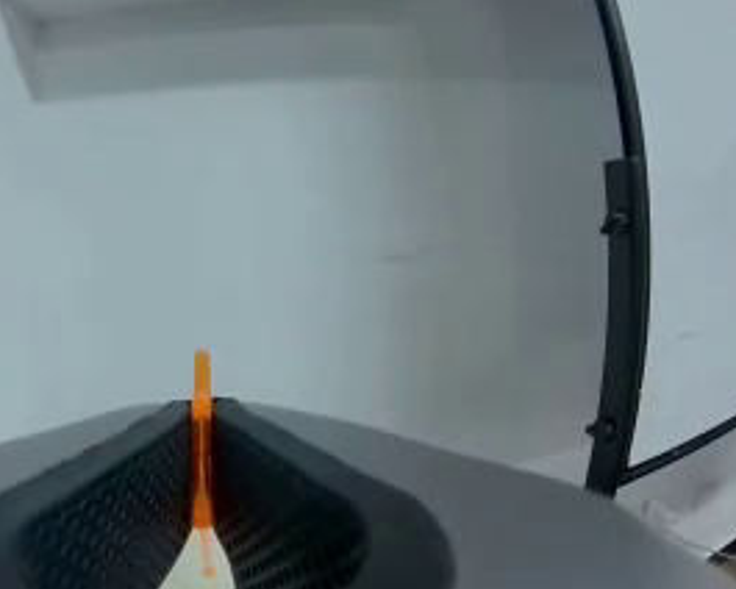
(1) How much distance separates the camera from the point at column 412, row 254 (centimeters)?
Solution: 66 cm
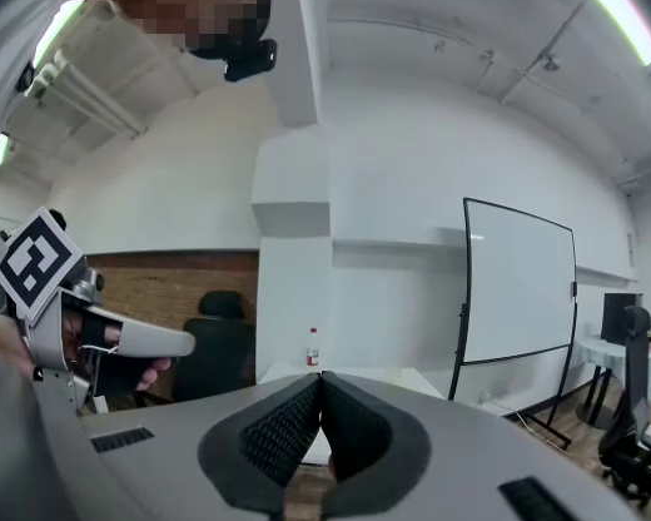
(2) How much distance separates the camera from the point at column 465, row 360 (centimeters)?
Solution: 74 cm
